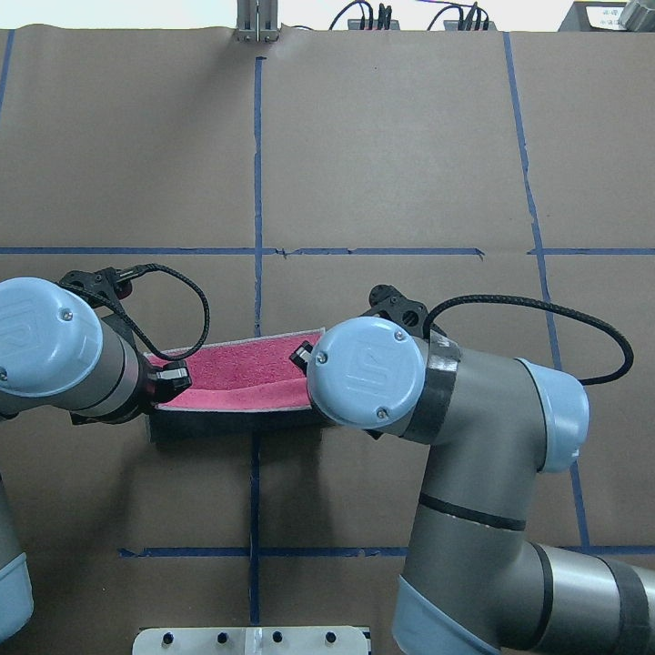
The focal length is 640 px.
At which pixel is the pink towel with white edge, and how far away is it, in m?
(259, 373), 0.827 m
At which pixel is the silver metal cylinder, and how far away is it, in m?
(638, 15), 1.079 m
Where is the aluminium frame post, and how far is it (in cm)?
(256, 20), 99.0 cm
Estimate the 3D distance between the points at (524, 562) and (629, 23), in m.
1.03
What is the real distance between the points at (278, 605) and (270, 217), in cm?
51.2
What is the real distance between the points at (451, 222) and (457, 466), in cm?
55.8
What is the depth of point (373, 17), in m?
1.14
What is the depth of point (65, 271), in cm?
88.6
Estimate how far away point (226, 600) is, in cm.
73.7
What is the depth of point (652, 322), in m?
0.86
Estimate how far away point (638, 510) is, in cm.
77.7
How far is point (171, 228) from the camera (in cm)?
90.8
